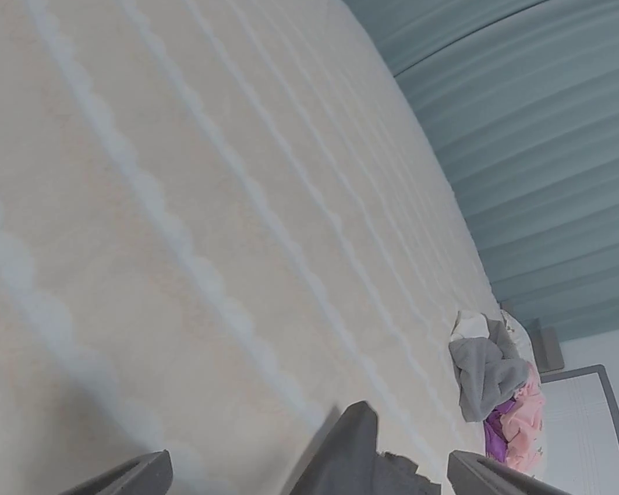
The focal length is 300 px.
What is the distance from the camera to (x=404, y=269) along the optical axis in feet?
1.290

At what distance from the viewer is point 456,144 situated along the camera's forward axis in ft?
4.514

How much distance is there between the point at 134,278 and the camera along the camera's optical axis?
0.431 feet

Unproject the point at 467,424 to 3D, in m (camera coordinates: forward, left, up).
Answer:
(0.415, -0.273, -0.287)

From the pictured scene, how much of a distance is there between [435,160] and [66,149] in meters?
1.118

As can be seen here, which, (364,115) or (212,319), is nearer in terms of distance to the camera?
(212,319)

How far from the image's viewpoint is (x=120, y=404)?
0.334ft

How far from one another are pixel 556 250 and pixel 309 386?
168.3 cm

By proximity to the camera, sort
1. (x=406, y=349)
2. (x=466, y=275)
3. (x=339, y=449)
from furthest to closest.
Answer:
(x=466, y=275)
(x=406, y=349)
(x=339, y=449)

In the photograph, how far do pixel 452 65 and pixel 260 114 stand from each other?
4.606ft

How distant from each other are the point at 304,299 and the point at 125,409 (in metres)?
0.140

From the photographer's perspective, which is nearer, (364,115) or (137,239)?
(137,239)

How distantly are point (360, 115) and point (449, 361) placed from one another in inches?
16.94

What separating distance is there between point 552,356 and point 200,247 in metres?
1.872

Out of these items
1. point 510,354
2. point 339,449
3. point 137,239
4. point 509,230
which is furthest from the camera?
point 509,230

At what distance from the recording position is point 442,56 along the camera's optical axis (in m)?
1.250

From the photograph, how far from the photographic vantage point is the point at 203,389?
133 millimetres

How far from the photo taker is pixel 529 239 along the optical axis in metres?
1.352

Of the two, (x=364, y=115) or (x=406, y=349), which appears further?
(x=364, y=115)

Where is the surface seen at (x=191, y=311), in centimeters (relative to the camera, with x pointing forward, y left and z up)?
(14.8, 6.1, -3.1)

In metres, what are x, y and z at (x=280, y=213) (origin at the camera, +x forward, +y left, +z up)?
(0.235, 0.022, 0.026)

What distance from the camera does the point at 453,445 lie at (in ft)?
1.113

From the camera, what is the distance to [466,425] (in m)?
0.408
